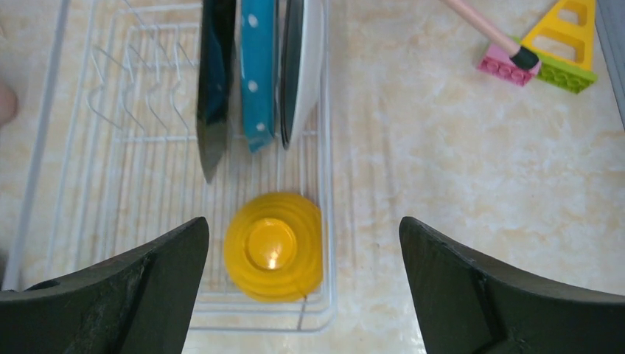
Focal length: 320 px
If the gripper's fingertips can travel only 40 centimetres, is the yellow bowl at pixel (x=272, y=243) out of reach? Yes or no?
No.

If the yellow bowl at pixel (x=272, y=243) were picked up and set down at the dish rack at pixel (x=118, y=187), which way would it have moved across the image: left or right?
Left.

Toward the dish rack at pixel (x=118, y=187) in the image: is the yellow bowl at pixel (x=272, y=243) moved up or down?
Up.

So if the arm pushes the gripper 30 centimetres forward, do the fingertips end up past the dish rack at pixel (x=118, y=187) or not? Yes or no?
Yes.

